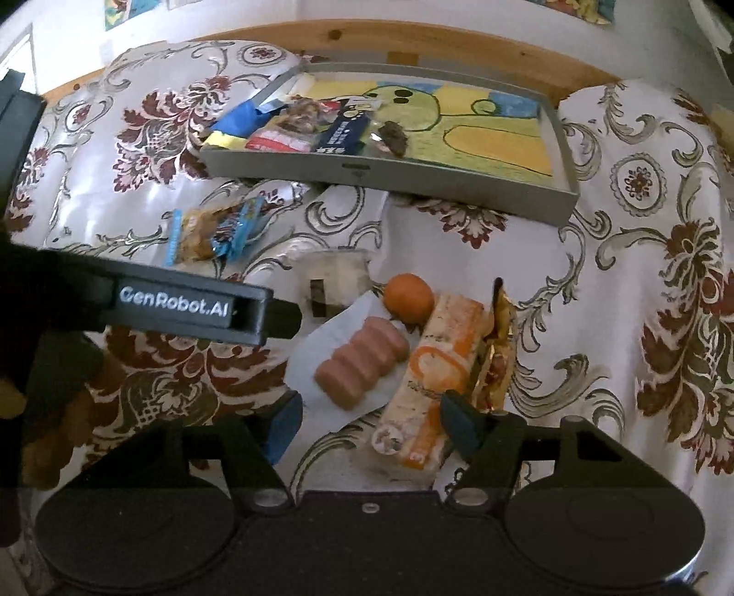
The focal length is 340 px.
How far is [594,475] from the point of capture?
5.6 cm

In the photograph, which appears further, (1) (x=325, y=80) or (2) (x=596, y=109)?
(1) (x=325, y=80)

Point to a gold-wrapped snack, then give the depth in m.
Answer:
(497, 348), 0.189 m

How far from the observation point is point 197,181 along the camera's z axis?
1.054 ft

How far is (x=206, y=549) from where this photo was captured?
0.130ft

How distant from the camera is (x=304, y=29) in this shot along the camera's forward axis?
395 millimetres

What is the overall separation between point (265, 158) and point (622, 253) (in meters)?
0.328

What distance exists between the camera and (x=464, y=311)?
21.1 centimetres

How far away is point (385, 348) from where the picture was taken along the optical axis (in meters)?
0.215

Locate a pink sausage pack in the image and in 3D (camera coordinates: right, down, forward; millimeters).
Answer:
(362, 361), at (-5, 27, 205)

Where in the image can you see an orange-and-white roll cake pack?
(436, 375)

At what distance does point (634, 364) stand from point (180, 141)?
465 mm

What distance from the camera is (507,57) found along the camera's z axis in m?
0.369

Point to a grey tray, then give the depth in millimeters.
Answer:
(385, 176), 268 millimeters

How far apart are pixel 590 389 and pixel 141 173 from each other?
0.443m

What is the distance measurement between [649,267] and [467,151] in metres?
0.208

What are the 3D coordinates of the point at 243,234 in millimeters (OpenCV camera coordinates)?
(-106, -68, 265)

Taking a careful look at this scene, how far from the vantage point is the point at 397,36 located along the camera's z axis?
0.386 meters

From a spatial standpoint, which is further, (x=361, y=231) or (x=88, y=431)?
(x=361, y=231)

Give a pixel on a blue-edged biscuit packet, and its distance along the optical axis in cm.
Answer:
(211, 231), 26.6 cm

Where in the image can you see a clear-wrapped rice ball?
[337,274]

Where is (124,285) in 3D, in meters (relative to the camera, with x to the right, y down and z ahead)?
(-0.075, -0.009, 0.085)
